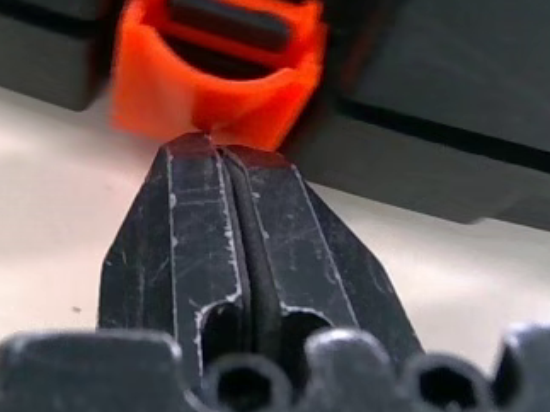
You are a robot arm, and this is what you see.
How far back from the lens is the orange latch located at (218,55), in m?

I'd estimate 0.091 meters.

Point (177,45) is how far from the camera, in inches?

Around 3.6 inches.

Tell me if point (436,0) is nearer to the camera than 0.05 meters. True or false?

False

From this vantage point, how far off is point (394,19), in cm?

About 8.2 centimeters.

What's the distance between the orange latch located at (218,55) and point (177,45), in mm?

It's about 6 millimeters.

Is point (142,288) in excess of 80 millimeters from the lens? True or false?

False

